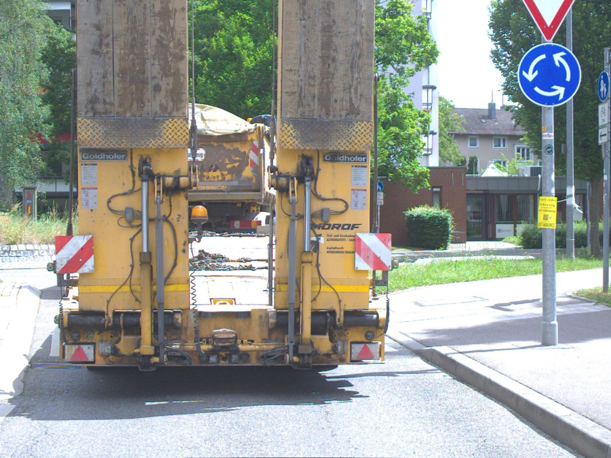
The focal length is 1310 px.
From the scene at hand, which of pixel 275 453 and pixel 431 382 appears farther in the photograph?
pixel 431 382

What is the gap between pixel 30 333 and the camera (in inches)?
588

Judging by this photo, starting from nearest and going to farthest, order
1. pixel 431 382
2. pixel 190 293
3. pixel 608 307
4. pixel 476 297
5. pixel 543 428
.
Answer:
pixel 543 428, pixel 190 293, pixel 431 382, pixel 608 307, pixel 476 297

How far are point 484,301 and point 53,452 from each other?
10.9m

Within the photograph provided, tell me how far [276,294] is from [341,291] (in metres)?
0.84

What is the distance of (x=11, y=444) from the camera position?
27.7 feet

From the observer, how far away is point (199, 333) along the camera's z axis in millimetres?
9685

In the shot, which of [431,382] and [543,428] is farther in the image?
[431,382]

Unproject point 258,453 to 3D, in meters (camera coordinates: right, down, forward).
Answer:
(-0.30, 1.41, 8.29)

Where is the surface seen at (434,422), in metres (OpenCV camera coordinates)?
(0.91, 1.36, 9.25)

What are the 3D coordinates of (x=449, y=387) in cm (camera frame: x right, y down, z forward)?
(120, 131, 1090)

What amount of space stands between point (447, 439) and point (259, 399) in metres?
1.96

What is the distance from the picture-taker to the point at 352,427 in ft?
30.5

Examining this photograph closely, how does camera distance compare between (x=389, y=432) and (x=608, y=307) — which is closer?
(x=389, y=432)

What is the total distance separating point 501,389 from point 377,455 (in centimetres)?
224

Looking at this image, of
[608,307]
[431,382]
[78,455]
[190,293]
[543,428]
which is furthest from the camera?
[608,307]

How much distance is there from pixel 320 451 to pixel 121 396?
8.58ft

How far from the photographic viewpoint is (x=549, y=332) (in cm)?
1432

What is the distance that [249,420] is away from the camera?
9.41 metres

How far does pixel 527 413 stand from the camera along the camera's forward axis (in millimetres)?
9369

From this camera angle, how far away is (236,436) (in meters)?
8.69

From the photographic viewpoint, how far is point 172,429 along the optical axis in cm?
906

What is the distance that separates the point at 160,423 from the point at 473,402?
2.50 m
